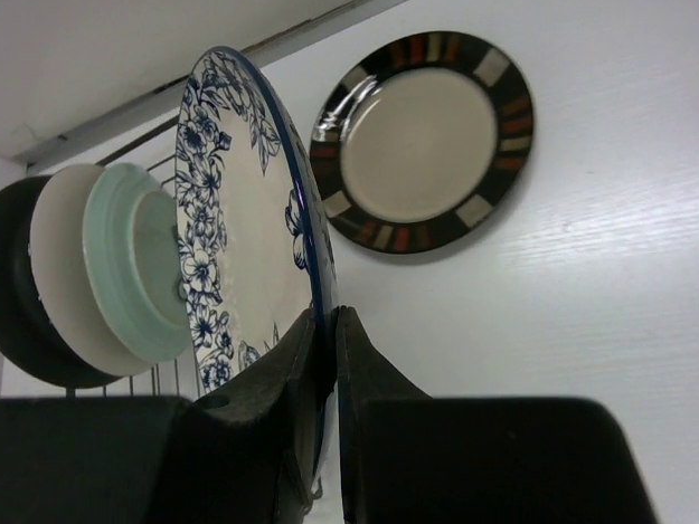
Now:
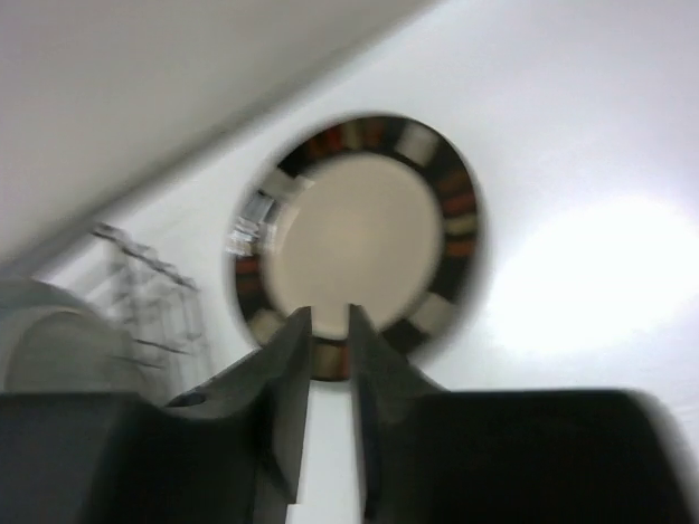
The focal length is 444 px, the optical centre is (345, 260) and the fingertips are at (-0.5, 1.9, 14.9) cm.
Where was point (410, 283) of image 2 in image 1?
[460, 184]
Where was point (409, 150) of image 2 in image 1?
[481, 70]
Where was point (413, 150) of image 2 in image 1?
[484, 70]
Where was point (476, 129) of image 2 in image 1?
[544, 59]
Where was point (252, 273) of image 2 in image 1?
[330, 158]
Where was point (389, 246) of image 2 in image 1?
[449, 152]
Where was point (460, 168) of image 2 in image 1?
[523, 94]
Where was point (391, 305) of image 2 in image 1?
[442, 200]
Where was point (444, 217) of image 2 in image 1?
[499, 135]
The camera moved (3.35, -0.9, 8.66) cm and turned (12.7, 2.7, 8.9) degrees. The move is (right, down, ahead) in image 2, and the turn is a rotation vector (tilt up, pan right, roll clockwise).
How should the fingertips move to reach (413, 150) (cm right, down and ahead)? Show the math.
Same point in image 1: (484, 70)
Lens distortion: small, but the point shifts too little to triangulate reliably
Estimated depth ≈ 35.1 cm
Right of the camera = (x − centre x) × depth / focal length = (413 − 345) × 35.1 / 444 = 5.4 cm
Down from the camera = (y − centre y) × depth / focal length = (150 − 260) × 35.1 / 444 = -8.7 cm
Offset = (right, down, depth) − fingertips = (5.4, -8.7, 35.1) − (-0.5, 1.9, 14.9) = (5.9, -10.6, 20.2) cm
Is that point where the fingertips would close? no
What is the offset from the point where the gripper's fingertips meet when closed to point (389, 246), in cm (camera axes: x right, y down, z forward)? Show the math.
Same point in image 1: (449, 152)
Lens distortion: small
With the camera's turn undone = (449, 152) rotated by (-12.7, -2.7, -8.9) degrees = (415, 240)
Disparity in x = 415 − 389 = 26 px
Pixels from centre = 415 − 345 = 70 px
Depth = (focal length × move right − pixels from centre × move ahead) / disparity = (444 × 3.35 − 70 × 8.66) / 26 = (1487.4 − 606.2) / 26 = 881.2 / 26 = 33.9 cm
Right of the camera = (x − centre x) × depth / focal length = (389 − 345) × 33.9 / 444 = 3.4 cm
Down from the camera = (y − centre y) × depth / focal length = (246 − 260) × 33.9 / 444 = -1.1 cm
Offset = (right, down, depth) − fingertips = (3.4, -1.1, 33.9) − (-0.5, 1.9, 14.9) = (3.9, -3.0, 19.0) cm
Is that point where the fingertips would close? no
